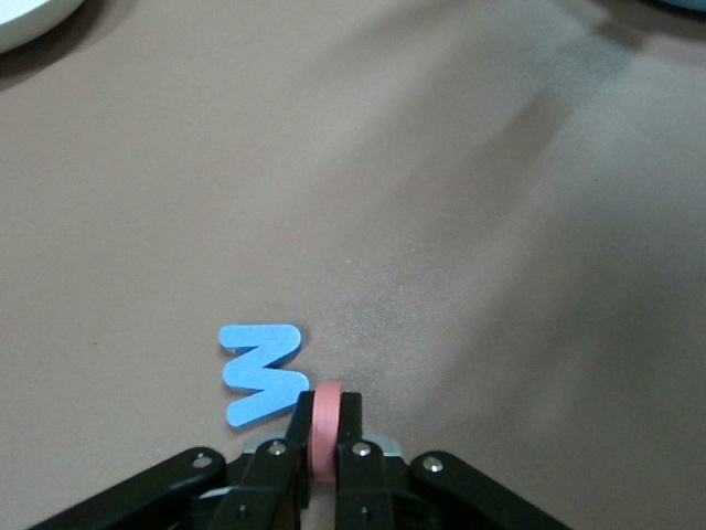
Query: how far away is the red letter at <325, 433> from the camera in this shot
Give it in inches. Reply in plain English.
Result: The red letter at <325, 433> appears at a camera distance of 5.2 in.
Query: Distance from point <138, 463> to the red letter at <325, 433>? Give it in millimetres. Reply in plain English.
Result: From the red letter at <325, 433> to point <138, 463> it is 72 mm.
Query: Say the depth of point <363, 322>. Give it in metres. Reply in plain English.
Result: Point <363, 322> sits 0.179 m from the camera.
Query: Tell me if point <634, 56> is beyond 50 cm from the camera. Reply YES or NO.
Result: NO
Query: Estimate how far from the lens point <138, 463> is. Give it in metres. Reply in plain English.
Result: Along the camera's viewing axis, point <138, 463> is 0.150 m out.
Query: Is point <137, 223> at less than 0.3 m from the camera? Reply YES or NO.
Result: YES
